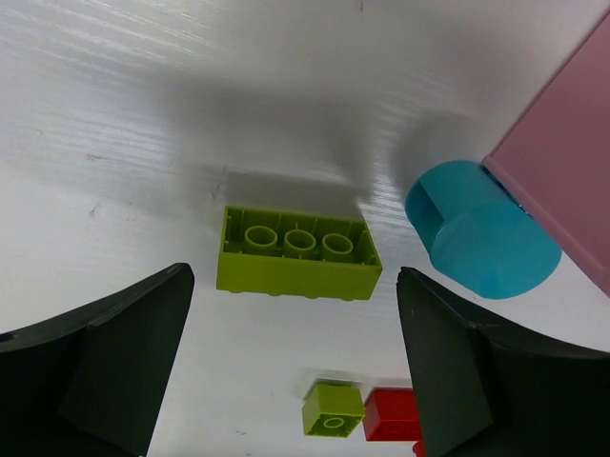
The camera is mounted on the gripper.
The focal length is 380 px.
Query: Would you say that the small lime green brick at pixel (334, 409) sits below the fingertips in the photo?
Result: Yes.
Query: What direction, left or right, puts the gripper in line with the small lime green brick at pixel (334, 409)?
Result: From what I can see, right.
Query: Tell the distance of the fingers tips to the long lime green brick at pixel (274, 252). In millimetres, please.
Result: 10mm from the fingertips.
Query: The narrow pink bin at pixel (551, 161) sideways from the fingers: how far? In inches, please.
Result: 3.6in right.
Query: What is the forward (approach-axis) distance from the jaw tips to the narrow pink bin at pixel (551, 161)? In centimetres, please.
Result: I'd say 1.8cm.
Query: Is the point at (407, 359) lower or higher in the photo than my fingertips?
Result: The point at (407, 359) is lower in the photo.
